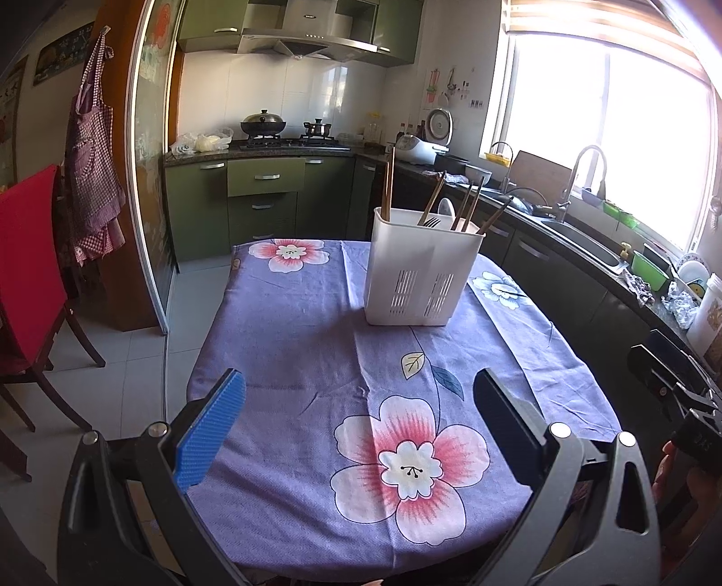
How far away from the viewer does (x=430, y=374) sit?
1.092 ft

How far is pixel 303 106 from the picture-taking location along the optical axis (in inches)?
72.12

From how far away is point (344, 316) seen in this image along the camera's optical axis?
1.340 ft

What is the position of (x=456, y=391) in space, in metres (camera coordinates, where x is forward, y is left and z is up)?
(0.312, -0.121, -0.119)

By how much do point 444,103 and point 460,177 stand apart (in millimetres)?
867

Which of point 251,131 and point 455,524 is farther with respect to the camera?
point 251,131

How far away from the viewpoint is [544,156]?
118.2 centimetres

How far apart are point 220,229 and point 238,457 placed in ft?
5.619

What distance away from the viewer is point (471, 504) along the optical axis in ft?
0.635

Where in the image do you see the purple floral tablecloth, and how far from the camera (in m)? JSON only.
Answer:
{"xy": [293, 325], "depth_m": 0.378}

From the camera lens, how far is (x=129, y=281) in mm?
985

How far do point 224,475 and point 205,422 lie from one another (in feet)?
0.600

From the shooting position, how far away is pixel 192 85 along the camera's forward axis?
1320mm

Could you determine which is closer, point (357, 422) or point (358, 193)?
point (357, 422)

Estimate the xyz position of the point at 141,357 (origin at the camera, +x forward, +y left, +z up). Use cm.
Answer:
(103.1, 106.1, -30.4)

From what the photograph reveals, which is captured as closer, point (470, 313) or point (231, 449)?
point (231, 449)

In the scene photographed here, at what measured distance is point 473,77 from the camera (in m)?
1.299

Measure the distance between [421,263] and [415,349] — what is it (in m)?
0.117
